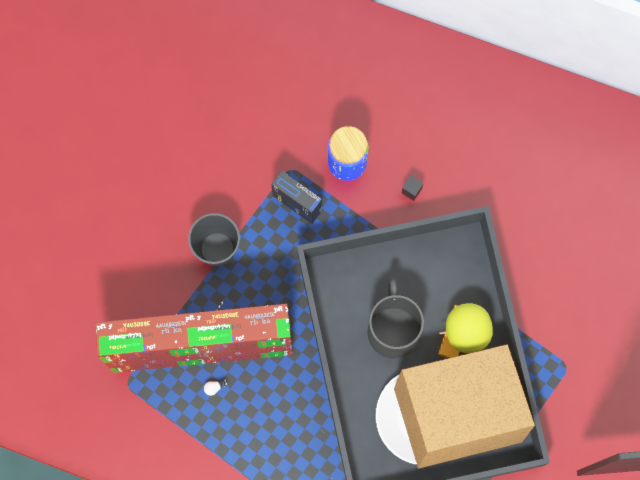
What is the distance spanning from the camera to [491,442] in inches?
94.62

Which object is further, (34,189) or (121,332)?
(34,189)

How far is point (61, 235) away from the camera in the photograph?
8.417 ft

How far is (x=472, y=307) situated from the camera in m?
2.456

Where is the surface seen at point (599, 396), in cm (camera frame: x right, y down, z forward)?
(43.1, 24.1, 251.3)

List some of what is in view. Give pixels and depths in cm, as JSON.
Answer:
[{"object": "block", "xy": [412, 188], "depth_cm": 254.2}, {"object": "jar", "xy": [347, 153], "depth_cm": 247.3}]

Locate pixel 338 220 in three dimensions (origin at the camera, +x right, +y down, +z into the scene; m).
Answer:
(0.029, -0.031, 2.569)

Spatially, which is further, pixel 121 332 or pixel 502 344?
pixel 502 344

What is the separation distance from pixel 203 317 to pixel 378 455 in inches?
14.53

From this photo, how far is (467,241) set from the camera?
255.9cm

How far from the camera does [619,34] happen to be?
2408mm

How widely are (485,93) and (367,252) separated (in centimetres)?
32.3

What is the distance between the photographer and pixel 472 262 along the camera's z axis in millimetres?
2552

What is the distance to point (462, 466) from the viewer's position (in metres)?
2.488

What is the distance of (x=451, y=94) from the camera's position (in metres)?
2.611

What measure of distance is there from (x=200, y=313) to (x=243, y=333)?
0.225ft

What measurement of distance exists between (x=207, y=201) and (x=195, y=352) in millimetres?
292
